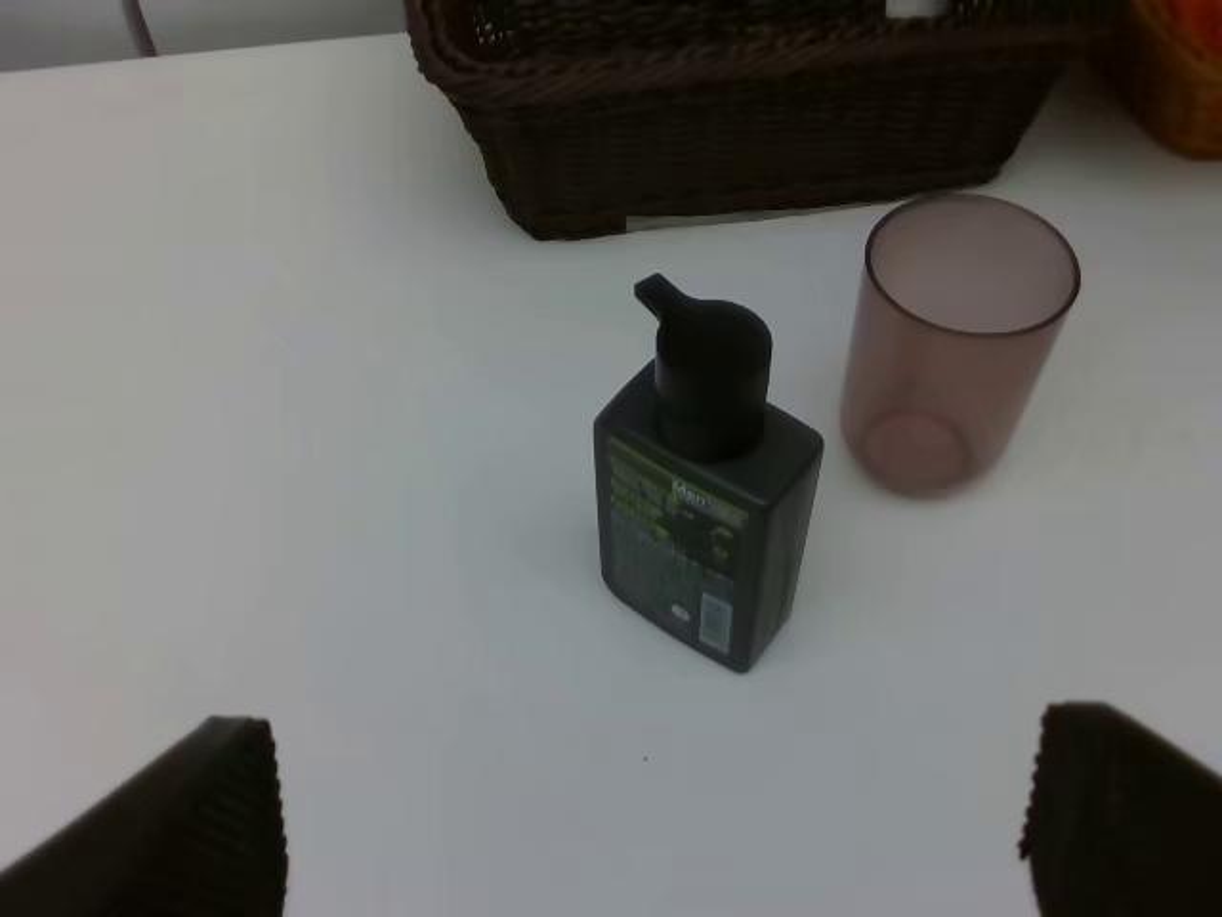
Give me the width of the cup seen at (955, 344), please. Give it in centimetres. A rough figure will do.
I'd put it at 6 cm.
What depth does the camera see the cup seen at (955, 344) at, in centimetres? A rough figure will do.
The camera is 36 cm from the cup seen at (955, 344).
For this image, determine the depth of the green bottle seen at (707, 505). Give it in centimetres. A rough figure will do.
33 cm from the camera.
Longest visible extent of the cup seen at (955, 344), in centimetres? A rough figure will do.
I make the cup seen at (955, 344) about 11 cm.
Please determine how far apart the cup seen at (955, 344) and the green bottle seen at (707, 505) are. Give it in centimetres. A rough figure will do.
The distance is about 10 cm.
